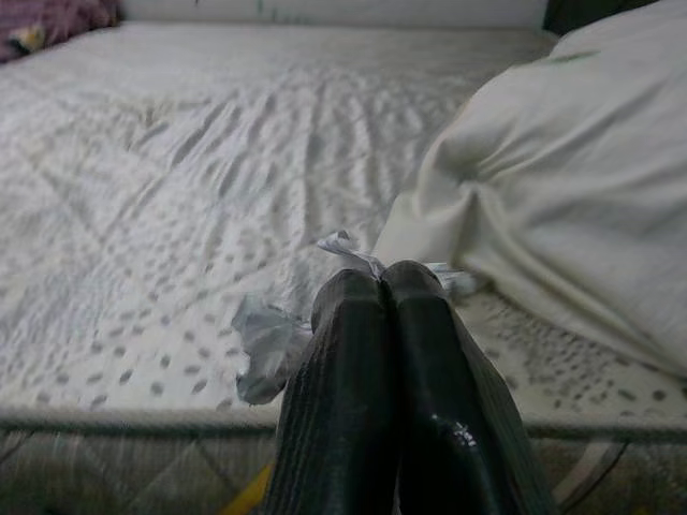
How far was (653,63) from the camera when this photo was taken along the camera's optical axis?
25.3 cm

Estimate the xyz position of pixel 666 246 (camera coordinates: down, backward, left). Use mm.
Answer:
(-5, -223, -164)

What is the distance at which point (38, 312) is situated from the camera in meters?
0.280

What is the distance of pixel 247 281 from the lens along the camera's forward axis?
30.6 cm

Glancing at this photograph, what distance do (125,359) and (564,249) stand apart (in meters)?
0.260

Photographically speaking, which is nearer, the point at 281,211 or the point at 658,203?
the point at 658,203

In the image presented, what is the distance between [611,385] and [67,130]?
642 mm

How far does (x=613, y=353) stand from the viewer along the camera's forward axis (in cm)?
25.2

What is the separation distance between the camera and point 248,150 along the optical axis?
1.667 ft

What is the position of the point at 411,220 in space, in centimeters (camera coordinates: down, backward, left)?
(-2.3, -29.1, -4.5)

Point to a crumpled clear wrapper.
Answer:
(262, 342)

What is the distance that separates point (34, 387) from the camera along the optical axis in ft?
0.771

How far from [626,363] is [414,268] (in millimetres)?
219

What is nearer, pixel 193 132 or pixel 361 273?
pixel 361 273

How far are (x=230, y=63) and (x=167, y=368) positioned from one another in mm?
789

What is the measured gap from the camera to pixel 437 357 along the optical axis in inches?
2.50

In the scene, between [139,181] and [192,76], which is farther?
[192,76]

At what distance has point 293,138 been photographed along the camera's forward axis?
0.539 metres
